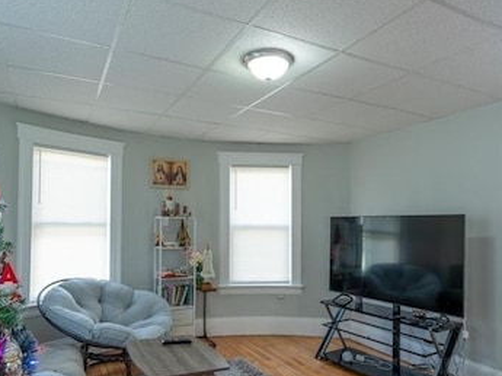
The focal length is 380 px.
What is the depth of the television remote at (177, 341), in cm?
237.3
